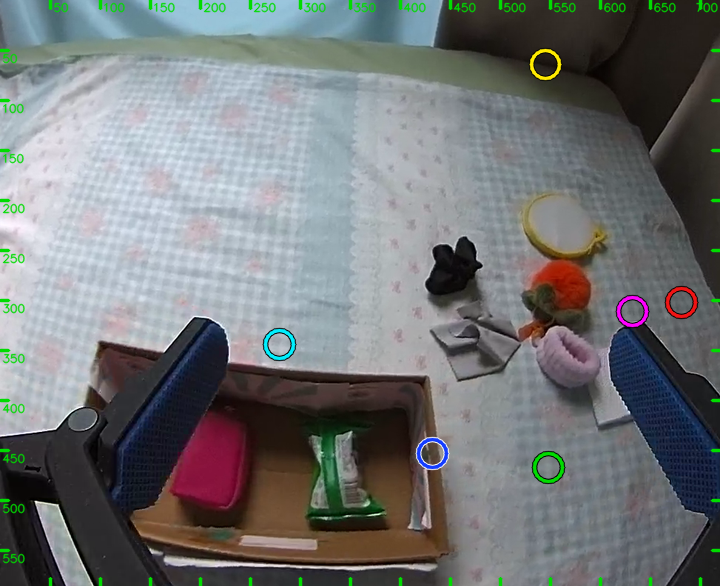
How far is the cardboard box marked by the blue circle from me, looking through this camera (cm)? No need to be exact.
about 37 centimeters

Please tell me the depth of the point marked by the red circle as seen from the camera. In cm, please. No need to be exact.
about 54 centimeters

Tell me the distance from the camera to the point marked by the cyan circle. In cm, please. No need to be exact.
about 51 centimeters

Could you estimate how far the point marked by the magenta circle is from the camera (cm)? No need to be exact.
about 54 centimeters

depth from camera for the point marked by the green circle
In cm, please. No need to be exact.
about 45 centimeters

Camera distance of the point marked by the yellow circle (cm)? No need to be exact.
about 79 centimeters

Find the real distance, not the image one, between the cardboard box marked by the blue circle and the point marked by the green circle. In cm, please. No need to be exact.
about 17 centimeters

